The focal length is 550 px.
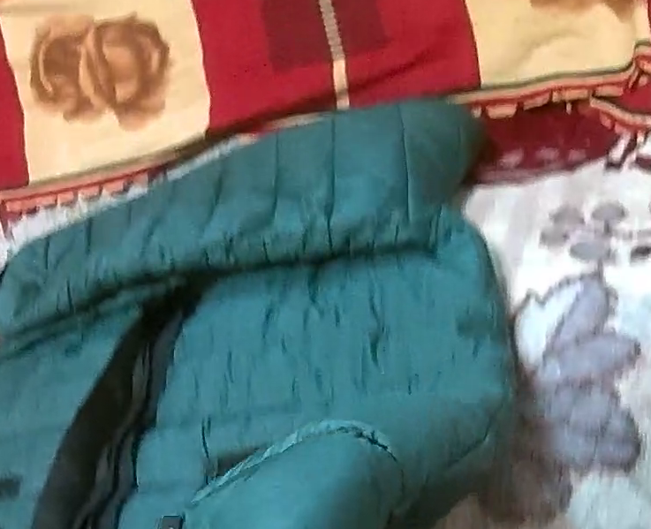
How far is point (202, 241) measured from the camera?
0.35 metres

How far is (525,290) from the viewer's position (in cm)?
29.7

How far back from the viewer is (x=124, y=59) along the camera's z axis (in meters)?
0.56

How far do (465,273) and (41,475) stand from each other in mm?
257

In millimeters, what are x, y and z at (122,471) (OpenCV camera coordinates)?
(-107, 108, 265)

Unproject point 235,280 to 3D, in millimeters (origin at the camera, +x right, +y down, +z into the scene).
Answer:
(-58, 10, 358)

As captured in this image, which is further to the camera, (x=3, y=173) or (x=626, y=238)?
(x=3, y=173)

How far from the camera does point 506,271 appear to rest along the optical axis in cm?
31.4

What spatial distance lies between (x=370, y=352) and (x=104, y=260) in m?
0.22

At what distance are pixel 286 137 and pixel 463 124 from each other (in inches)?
5.32

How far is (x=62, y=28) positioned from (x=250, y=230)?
422 millimetres

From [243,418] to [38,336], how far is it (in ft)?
0.81

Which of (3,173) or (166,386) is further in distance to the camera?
(3,173)

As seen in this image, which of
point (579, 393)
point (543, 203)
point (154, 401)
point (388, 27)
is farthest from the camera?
point (388, 27)

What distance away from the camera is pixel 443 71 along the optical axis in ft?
1.56

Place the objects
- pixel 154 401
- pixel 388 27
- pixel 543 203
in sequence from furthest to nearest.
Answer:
pixel 388 27, pixel 543 203, pixel 154 401

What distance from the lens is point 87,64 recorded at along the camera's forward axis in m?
0.57

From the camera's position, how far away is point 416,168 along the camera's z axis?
344 mm

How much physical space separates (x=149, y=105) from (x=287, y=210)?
11.55 inches

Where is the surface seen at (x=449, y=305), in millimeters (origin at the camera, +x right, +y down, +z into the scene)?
(60, 18, 265)

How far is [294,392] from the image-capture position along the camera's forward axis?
262mm

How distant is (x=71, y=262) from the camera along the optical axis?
441 millimetres
